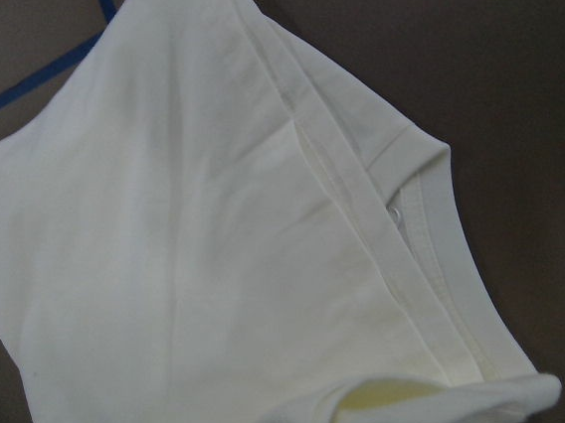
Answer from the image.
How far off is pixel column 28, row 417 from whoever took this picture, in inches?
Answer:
14 in, roughly.
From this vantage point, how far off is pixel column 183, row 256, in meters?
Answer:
It's about 0.29 m away.
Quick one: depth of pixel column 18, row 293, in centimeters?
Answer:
It's roughly 34 cm from the lens.
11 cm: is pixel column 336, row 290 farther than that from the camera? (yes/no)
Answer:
Yes
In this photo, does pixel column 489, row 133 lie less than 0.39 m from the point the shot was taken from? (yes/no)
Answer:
Yes
